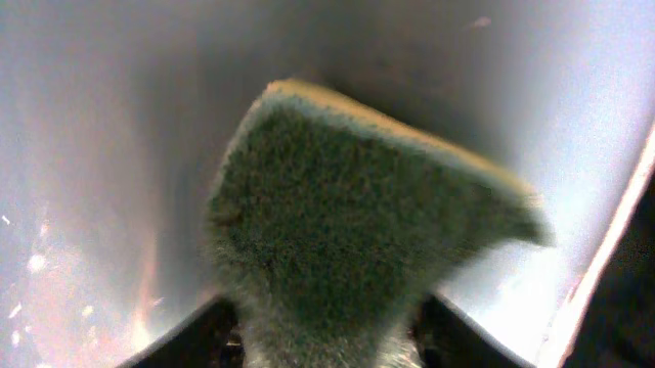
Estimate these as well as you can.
Does the green-faced sponge @ (348, 225) lie closer than 0.7in to the tips of the claw? Return a boolean. Answer: false
